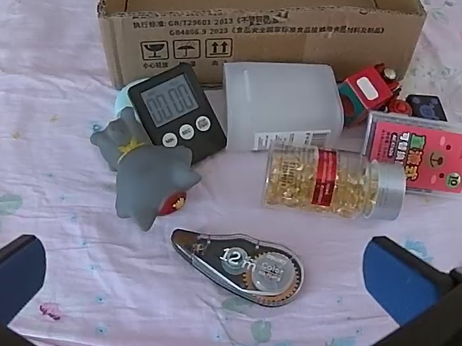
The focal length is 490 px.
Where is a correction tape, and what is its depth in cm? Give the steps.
Pixel: (244, 268)
Edges: (170, 242), (302, 286)
Size in the image = √((302 - 170)² + (286 - 242)²) = 139 px
Actual size ≈ 8.7 cm
Distance from the camera = focal length · actual size / size in the image = 490 · 8.7 / 139 = 30.7 cm
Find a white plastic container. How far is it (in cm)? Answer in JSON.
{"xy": [280, 104], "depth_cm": 33.1}
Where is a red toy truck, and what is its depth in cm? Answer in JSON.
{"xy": [368, 91], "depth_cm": 32.8}
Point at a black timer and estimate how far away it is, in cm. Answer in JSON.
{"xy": [175, 108], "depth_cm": 34.5}
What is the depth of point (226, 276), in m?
0.287
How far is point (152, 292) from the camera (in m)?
0.286
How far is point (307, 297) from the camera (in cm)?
28.5
